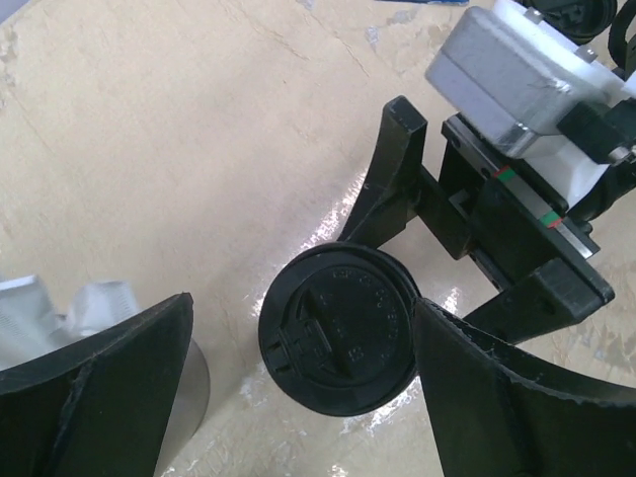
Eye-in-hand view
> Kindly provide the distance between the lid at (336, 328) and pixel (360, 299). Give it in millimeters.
19 millimeters
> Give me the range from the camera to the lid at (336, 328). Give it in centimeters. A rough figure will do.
20 centimeters
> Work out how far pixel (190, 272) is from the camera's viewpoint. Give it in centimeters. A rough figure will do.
31 centimeters
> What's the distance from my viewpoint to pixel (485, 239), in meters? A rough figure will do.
0.19 meters
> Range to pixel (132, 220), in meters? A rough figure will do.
0.32 meters
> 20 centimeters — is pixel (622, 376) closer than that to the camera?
No
